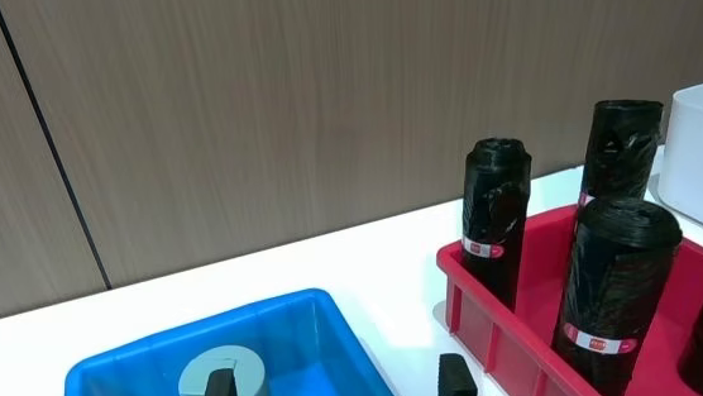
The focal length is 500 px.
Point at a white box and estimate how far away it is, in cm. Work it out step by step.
Position in the image: (689, 173)
Edge pixels: (689, 87), (689, 215)
Apparent size = 215 − 87 = 128 px
Physical size ≈ 13.1 cm
Distance = focal length × physical size ÷ apparent size = 500 × 13.1 ÷ 128 = 51.2 cm
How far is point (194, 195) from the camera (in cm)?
48.2
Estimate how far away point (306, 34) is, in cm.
44.5
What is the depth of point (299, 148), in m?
0.496
